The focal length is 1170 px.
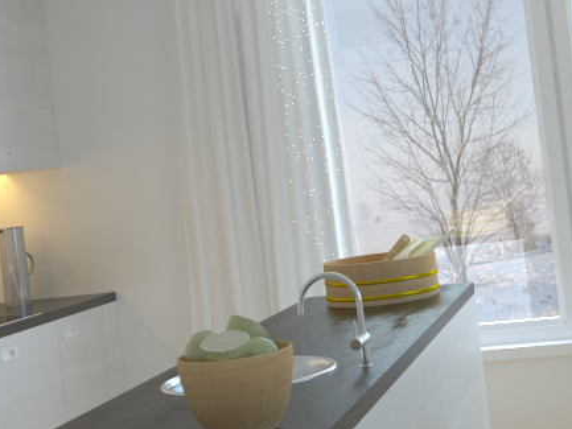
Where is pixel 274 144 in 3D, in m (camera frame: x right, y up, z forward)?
(-0.05, 0.31, 5.19)

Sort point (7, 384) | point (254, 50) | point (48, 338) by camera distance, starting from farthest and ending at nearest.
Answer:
point (254, 50), point (48, 338), point (7, 384)

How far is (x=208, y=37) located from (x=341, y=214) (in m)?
1.00

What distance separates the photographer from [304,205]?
5167mm

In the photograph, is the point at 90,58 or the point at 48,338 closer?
the point at 48,338

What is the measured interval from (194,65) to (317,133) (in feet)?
2.12

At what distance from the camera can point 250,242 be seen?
5.26 metres

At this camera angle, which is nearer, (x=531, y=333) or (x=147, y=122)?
(x=531, y=333)

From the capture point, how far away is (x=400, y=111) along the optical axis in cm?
521

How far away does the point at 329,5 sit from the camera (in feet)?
17.3

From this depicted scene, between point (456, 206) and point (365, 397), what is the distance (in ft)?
9.71

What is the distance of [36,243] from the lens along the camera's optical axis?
222 inches

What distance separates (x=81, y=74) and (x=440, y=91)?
168cm

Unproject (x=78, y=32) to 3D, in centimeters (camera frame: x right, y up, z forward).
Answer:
(-96, 85, 551)

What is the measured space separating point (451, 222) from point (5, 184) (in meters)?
2.11

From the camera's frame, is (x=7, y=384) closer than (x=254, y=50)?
Yes

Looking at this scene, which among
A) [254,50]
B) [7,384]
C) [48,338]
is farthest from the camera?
[254,50]

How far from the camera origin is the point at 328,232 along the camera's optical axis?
204 inches

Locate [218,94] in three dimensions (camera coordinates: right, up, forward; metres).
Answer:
(-0.30, 0.54, 5.27)

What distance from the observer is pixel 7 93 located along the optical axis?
16.9 ft

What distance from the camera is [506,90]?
5.07 metres

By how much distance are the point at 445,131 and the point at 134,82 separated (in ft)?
4.78

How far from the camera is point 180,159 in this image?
5344 millimetres
